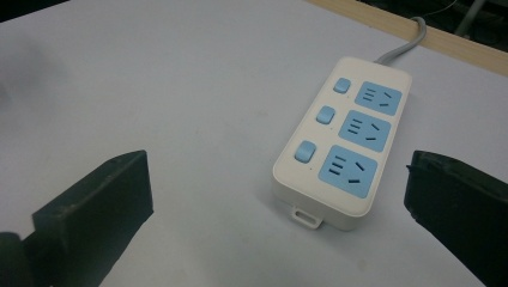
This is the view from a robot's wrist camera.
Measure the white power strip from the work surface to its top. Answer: 1.2in
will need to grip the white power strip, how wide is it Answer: 2.7in
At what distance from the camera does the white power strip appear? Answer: 7.3in
